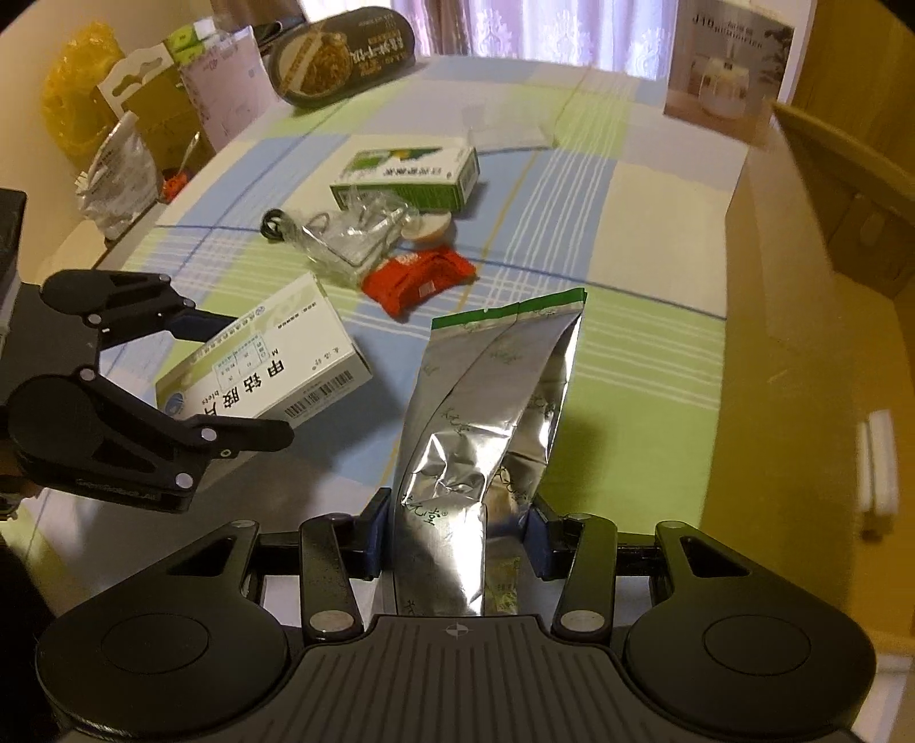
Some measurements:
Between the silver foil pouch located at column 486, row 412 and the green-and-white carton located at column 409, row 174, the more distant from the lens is the green-and-white carton.
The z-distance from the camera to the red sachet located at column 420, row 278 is 0.275 m.
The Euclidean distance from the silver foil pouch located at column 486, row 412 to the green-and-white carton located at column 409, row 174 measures 0.265 m.
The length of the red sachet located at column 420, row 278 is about 0.068 m.
